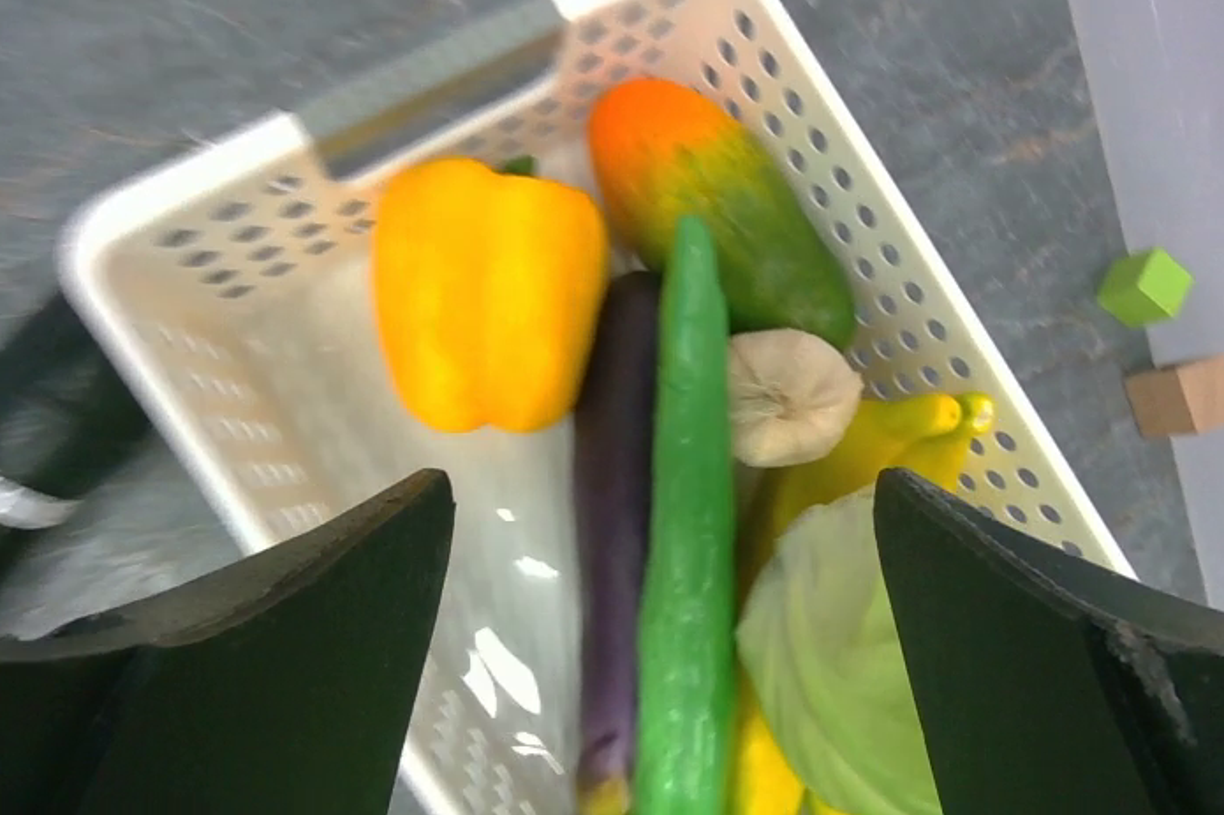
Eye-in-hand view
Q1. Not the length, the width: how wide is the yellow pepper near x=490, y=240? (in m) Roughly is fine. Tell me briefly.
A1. It measures about 0.07 m.

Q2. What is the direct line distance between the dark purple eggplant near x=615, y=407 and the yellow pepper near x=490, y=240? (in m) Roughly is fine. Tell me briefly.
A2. Close to 0.06 m.

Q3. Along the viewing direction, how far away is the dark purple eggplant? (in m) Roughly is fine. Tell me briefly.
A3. The camera is 0.24 m from the dark purple eggplant.

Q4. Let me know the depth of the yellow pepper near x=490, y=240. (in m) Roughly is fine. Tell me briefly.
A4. Around 0.22 m.

